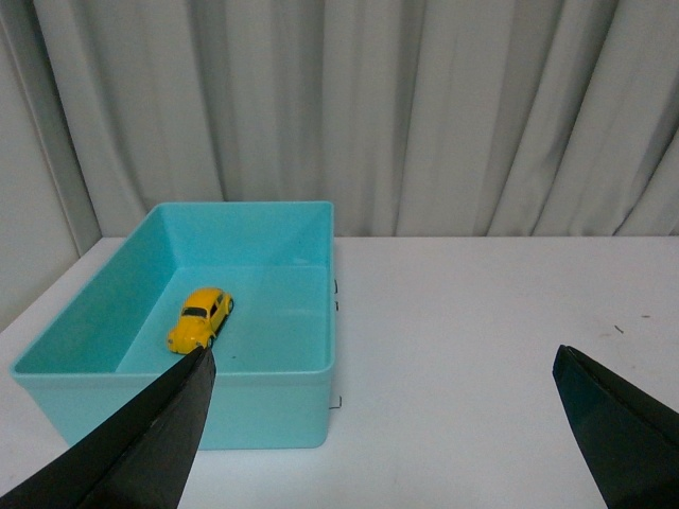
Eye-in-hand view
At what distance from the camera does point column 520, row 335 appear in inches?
19.7 inches
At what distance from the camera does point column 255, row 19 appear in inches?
19.7 inches
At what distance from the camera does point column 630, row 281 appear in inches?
24.0 inches
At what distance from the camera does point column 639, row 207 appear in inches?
25.8 inches
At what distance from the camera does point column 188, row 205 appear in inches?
21.7 inches
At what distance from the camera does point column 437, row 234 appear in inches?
26.3 inches
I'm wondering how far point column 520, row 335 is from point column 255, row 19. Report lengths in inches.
19.3 inches
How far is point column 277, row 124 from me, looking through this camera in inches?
22.4 inches
